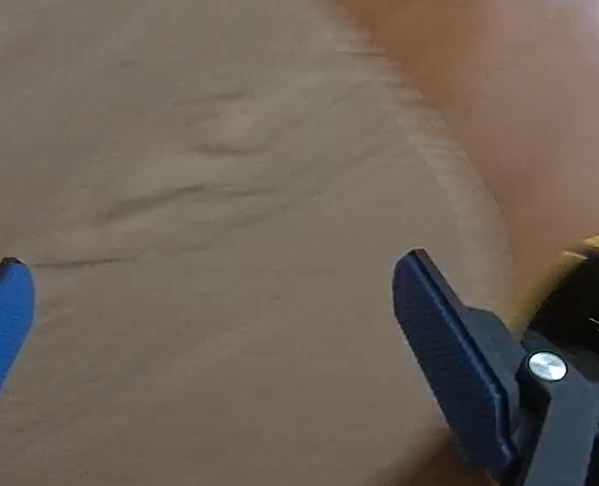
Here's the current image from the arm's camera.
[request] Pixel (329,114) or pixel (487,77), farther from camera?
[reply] pixel (487,77)
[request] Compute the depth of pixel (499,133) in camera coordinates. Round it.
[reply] 68 cm
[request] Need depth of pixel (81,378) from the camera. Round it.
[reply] 19 cm
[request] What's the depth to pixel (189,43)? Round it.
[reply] 24 cm
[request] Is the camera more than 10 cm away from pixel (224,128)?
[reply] yep
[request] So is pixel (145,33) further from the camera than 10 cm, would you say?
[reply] yep
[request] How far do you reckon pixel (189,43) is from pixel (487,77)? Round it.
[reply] 60 cm
